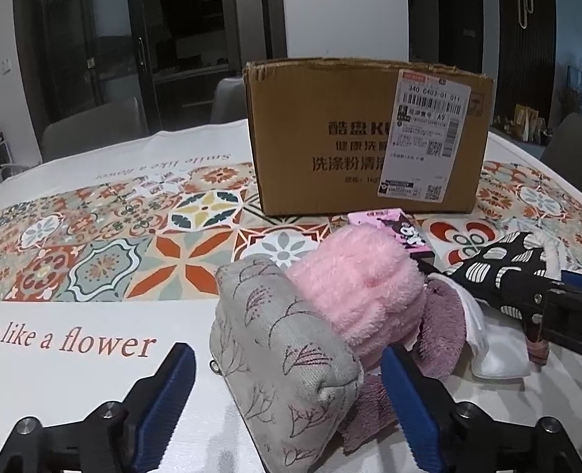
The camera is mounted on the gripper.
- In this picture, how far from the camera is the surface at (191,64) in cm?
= 311.9
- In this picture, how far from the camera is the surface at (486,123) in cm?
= 25.0
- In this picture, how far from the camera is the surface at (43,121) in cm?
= 141.3
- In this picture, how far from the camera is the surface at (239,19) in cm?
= 134.9
